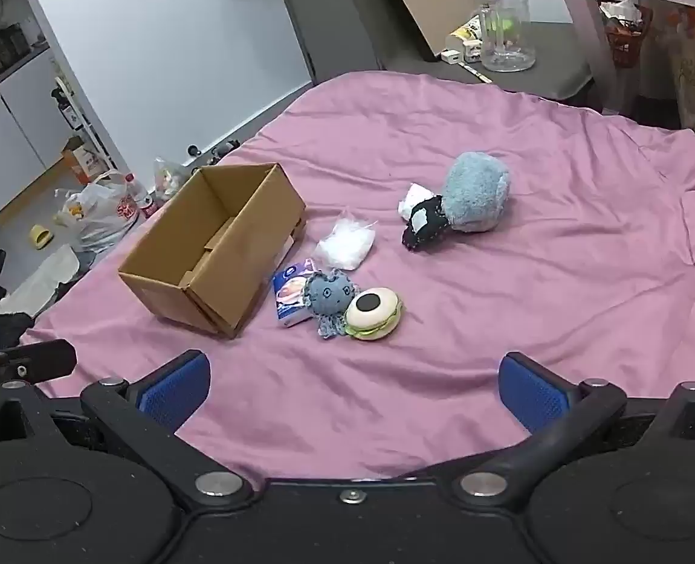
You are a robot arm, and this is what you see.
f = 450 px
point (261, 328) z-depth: 0.480 m
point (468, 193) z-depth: 0.444 m
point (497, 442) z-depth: 0.321 m
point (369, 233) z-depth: 0.499 m
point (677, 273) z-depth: 0.367 m
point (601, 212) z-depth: 0.444 m
